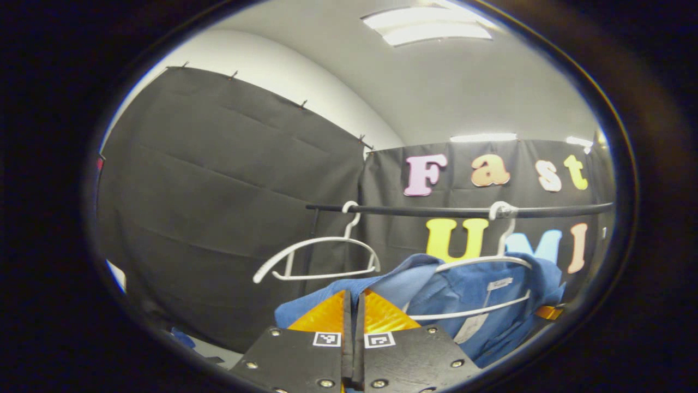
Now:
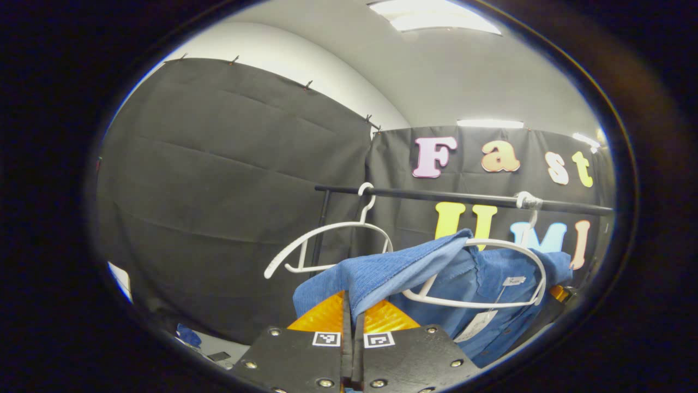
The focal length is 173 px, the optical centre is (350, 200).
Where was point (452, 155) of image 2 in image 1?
[442, 172]
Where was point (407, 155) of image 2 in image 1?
[399, 175]
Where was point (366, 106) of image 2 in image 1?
[360, 126]
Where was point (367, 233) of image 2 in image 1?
[359, 250]
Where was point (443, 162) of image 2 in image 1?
[433, 180]
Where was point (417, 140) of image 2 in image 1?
[409, 159]
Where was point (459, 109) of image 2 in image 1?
[452, 126]
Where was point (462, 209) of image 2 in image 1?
[453, 225]
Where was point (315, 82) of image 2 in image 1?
[310, 101]
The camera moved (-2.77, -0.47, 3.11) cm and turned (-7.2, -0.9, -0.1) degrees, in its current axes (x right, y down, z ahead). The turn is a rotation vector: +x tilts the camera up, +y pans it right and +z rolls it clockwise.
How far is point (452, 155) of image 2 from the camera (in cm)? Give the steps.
Match in image 1: (442, 172)
Lens distortion: too large to triangulate
Depth ≈ 90.1 cm
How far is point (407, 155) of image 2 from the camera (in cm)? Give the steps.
Match in image 1: (399, 175)
Lens distortion: too large to triangulate
Depth ≈ 109.4 cm
